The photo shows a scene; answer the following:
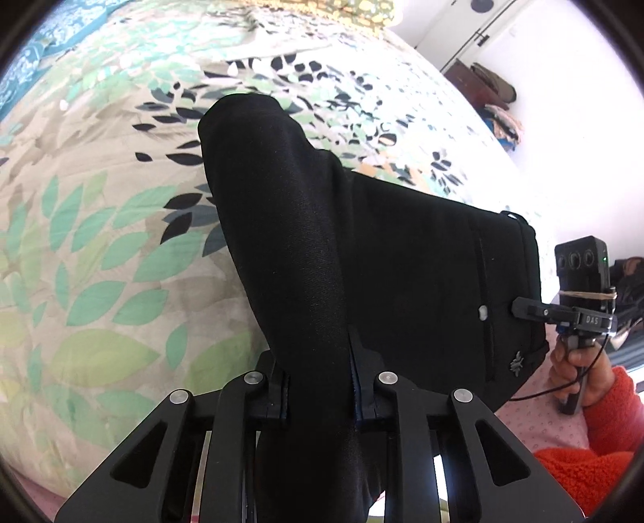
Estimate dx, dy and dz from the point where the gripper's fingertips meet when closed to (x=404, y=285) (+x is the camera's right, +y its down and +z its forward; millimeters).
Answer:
(74, -18, 74)

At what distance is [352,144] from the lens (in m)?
0.28

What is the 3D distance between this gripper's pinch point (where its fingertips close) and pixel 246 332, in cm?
5.0

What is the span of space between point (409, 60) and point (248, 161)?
3.057ft

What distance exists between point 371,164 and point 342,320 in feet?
0.77

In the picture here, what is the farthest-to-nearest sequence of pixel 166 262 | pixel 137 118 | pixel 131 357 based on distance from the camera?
pixel 137 118 → pixel 166 262 → pixel 131 357

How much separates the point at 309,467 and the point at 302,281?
0.246ft

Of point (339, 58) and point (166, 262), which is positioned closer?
point (166, 262)

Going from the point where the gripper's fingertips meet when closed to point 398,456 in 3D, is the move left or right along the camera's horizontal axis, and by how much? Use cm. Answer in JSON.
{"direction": "right", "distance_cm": 1.9}

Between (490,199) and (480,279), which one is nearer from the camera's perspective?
(480,279)

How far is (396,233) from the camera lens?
213mm

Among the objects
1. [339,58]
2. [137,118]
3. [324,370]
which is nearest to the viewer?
[324,370]

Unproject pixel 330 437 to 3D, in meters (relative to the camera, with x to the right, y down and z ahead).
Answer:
(0.004, 0.063, 0.076)

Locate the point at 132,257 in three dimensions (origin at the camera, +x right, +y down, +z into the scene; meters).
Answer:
(-0.128, -0.006, 0.136)

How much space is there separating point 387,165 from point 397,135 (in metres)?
0.10

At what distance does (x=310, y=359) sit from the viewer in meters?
0.09

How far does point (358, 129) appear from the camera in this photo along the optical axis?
0.30 meters

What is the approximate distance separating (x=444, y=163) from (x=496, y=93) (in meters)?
1.81

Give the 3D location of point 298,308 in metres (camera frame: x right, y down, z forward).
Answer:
(-0.007, 0.016, 0.091)

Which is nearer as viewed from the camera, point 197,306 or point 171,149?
point 197,306

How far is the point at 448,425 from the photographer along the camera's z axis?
59 millimetres

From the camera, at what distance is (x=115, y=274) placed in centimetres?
12.7

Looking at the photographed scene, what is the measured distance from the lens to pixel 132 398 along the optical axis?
102 mm

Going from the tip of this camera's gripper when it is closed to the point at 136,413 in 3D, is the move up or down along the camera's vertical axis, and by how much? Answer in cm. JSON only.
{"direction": "down", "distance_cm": 5.4}

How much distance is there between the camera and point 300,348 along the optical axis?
8.7 cm

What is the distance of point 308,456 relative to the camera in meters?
0.07

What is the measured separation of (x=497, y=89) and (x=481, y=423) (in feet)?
7.29
